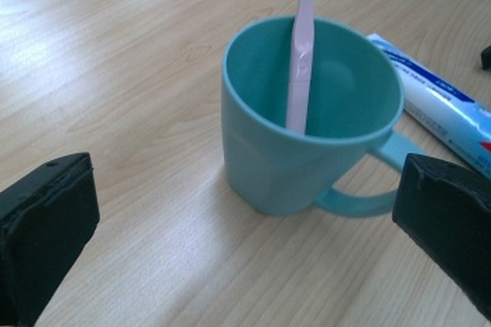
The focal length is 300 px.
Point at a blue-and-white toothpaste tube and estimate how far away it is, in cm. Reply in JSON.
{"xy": [475, 132], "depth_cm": 22.7}
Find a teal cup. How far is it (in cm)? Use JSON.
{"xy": [284, 166], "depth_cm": 14.4}
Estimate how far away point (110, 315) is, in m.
0.175
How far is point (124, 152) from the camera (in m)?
0.232
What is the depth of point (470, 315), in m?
0.188
